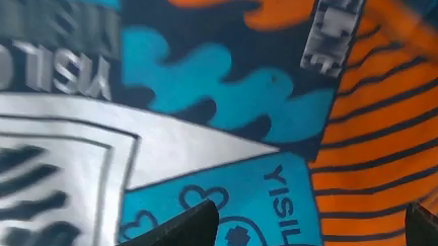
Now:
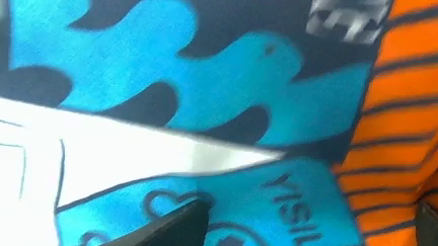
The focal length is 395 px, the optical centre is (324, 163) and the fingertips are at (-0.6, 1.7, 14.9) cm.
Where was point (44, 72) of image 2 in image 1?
[139, 88]
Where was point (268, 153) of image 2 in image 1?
[268, 147]
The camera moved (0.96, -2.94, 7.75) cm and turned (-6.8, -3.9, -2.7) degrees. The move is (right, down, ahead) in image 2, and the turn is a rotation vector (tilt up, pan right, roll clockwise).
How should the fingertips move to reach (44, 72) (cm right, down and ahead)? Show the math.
Match in image 1: (139, 88)
Lens distortion: small
Corrected for the turn = (139, 88) rotated by (6.8, 3.9, 2.7) degrees = (170, 33)
Disparity in x = 170 - 44 = 126 px
Pixels from centre = 170 - 324 = -154 px
Depth = (focal length * move right - pixels from centre * move ahead) / disparity = (395 * 0.96 - (-154) * 7.75) / 126 = (379.2 - (-1193.5)) / 126 = 1572.7 / 126 = 12.5 cm
Right of the camera = (x - centre x) * depth / focal length = (44 - 324) * 12.5 / 395 = -8.9 cm
Down from the camera = (y - centre y) * depth / focal length = (72 - 163) * 12.5 / 395 = -2.9 cm
Offset = (right, down, depth) - fingertips = (-8.9, -2.9, 12.5) - (-0.6, 1.7, 14.9) = (-8.3, -4.6, -2.4) cm
Between the fingers? no
